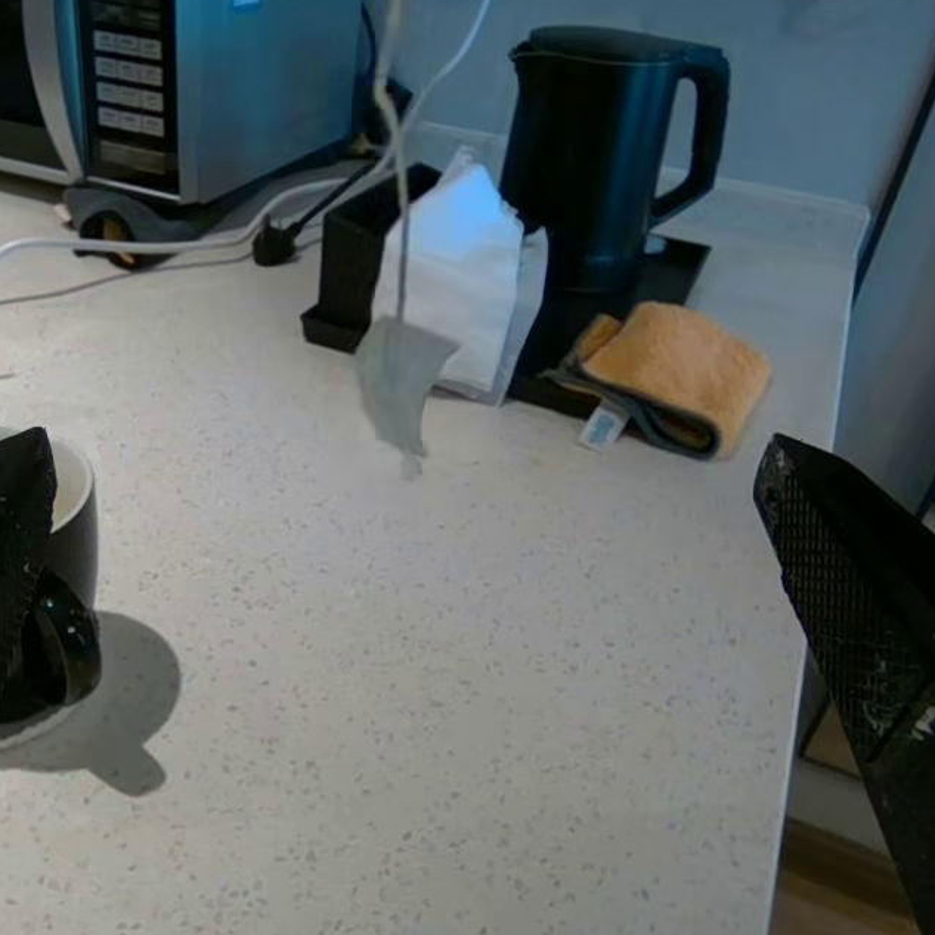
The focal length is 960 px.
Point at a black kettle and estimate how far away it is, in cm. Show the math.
Position in the image: (600, 76)
Edges: (603, 291), (622, 31)
Apparent size = sqrt((622 - 603)^2 + (291 - 31)^2) = 261 px
Physical size: about 19.1 cm
Depth = focal length * physical size / apparent size = 960 * 19.1 / 261 = 70.3 cm
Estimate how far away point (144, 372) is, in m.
0.631
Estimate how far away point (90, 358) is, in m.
0.641
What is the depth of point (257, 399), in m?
0.612
